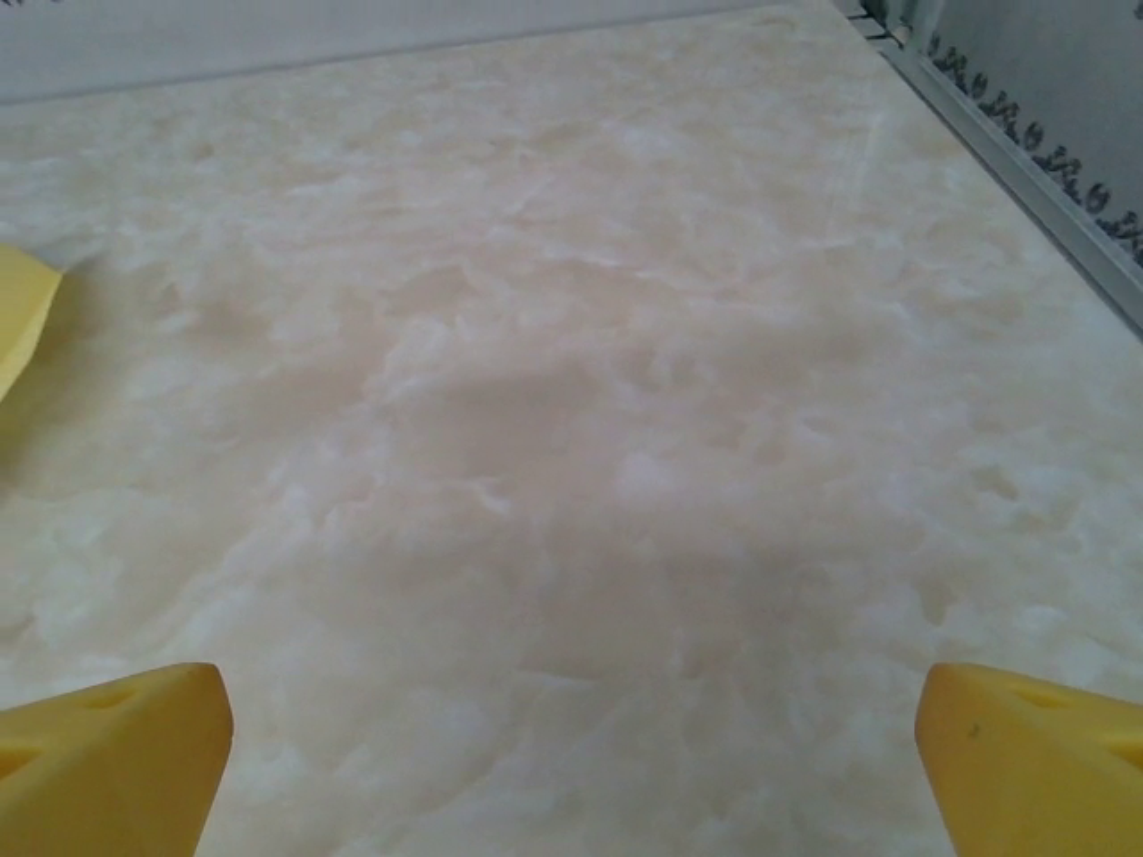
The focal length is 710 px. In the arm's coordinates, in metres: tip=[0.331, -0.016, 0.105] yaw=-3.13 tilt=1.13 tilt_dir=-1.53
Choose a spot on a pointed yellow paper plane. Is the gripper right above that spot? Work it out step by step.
Pointed yellow paper plane: at (18, 318)
Where the gripper would land: (603, 832)
Gap right in the picture: about -0.214 m
Gap up in the picture: about 0.170 m
Picture right, in the arm's axes = (cos(yaw), sin(yaw)) = (cos(-3.13), sin(-3.13)) = (-1.000, -0.012)
Picture up, in the arm's axes = (-sin(yaw), cos(yaw)) = (0.012, -1.000)
Move = gap right * picture right + gap up * picture up = -0.214 * (-1.000, -0.012) + 0.170 * (0.012, -1.000) = (0.216, -0.167) m
New position = tip + move = (0.331, -0.016) + (0.216, -0.167) = (0.547, -0.183) m
Distance to move = sqrt(0.216^2 + (-0.167)^2) = 0.273 m
Lined up (within 0.02 m)? 0.273 >= 0.02, so no
